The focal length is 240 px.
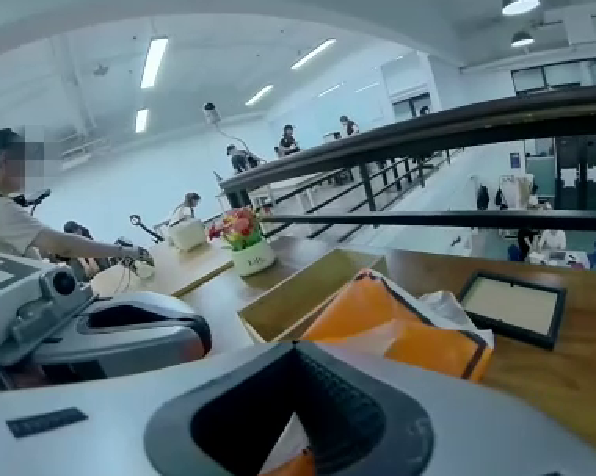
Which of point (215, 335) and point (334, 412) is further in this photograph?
point (215, 335)

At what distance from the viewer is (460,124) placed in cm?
35.4

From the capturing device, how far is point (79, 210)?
384.4cm

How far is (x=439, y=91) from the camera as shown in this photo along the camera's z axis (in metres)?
3.59

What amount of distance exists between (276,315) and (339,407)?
0.33 meters

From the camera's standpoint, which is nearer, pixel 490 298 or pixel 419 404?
pixel 419 404

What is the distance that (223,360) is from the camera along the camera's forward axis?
0.09 metres

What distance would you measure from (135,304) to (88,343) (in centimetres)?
4.2

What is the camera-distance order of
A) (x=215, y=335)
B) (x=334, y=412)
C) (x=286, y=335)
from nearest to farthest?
(x=334, y=412) → (x=286, y=335) → (x=215, y=335)

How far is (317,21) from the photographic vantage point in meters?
1.66

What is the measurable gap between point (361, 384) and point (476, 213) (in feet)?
1.73

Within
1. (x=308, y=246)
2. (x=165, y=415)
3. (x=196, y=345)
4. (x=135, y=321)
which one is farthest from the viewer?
(x=308, y=246)

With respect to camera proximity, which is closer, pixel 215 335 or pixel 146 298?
pixel 146 298

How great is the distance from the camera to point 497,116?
299 mm

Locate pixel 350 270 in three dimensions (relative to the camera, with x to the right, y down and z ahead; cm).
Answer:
(10.2, 6.3, 45.2)

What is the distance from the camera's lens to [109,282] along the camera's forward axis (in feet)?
3.51

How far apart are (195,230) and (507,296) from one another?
1158 mm

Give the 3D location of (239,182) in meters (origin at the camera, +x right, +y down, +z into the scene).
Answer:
(-0.285, -0.269, 1.109)

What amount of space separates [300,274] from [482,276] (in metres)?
0.31

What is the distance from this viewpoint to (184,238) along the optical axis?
1086 millimetres

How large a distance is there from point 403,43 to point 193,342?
3983 mm

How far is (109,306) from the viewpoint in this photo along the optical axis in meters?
0.14

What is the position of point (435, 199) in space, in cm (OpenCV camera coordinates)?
(164.1, -45.2, 258.3)
